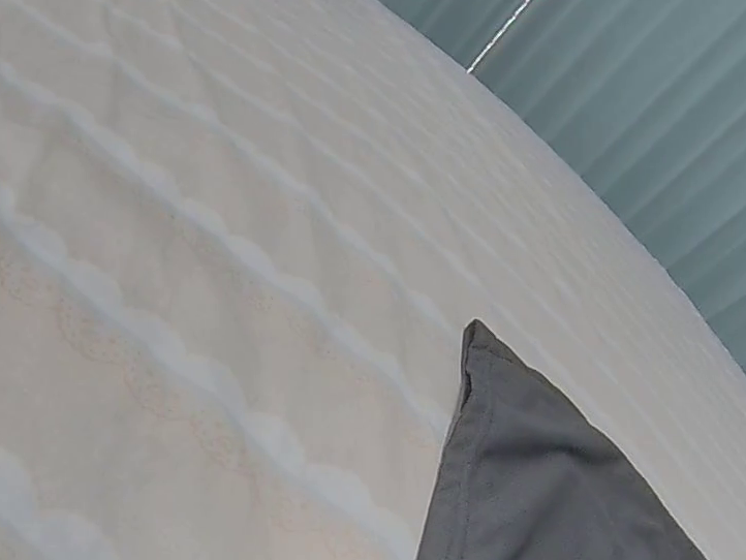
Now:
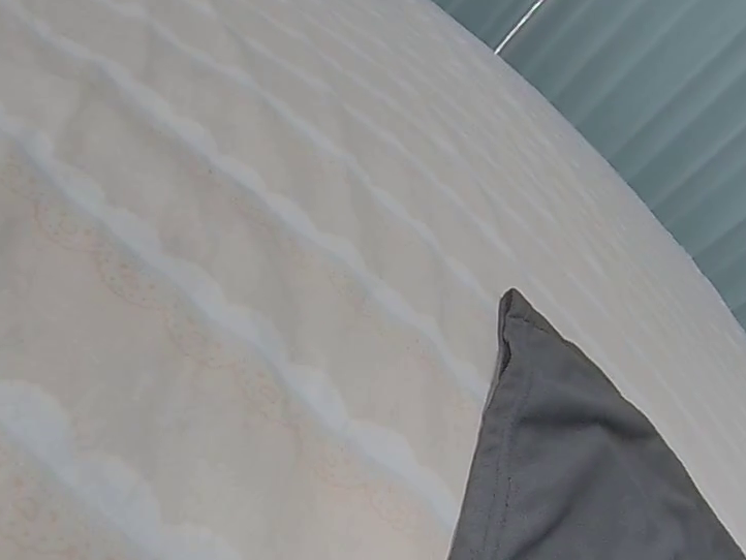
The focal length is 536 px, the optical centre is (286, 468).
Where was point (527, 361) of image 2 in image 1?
[489, 393]
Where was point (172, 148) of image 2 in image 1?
[133, 195]
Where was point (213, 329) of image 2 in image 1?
[171, 381]
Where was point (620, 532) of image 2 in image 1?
[583, 559]
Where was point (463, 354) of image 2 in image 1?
[424, 390]
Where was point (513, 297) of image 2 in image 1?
[476, 327]
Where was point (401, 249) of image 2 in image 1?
[363, 286]
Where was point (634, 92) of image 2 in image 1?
[607, 107]
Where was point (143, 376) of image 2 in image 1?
[102, 433]
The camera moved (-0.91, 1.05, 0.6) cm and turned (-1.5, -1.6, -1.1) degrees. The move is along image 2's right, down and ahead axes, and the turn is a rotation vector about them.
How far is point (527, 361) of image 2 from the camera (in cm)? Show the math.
In image 1: (489, 393)
Lens distortion: too large to triangulate
Depth by eye ≈ 25.5 cm
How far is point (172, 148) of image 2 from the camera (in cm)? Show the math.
In image 1: (133, 195)
Lens distortion: too large to triangulate
Depth by eye ≈ 20.1 cm
